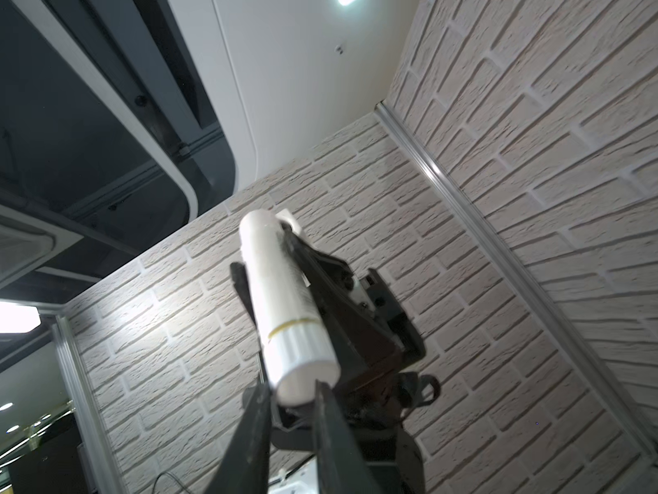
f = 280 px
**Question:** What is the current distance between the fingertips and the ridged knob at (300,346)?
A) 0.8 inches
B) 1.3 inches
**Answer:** A

